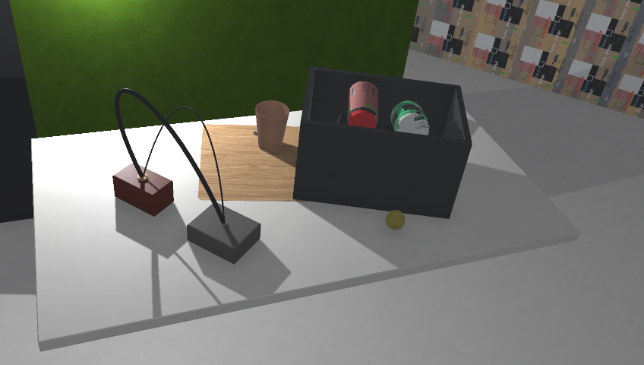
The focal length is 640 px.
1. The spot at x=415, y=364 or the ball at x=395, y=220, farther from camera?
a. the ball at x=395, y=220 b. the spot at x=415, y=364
b.
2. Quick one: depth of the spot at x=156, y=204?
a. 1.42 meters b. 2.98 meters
a.
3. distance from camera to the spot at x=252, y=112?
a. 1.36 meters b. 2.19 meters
b.
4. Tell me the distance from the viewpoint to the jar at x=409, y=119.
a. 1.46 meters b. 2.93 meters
a.
